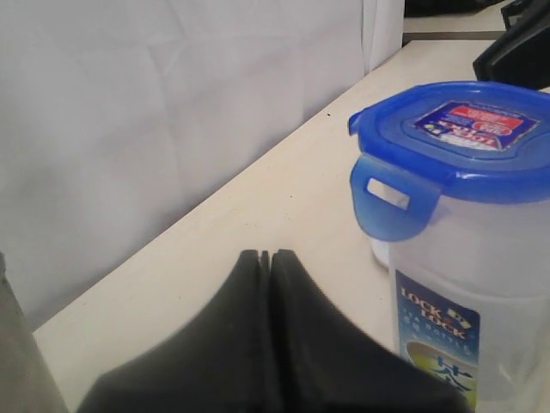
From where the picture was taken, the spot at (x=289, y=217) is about 44.4 centimeters away.
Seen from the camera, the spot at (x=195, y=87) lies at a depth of 47.3 centimeters.
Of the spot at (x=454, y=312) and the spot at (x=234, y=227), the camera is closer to the spot at (x=454, y=312).
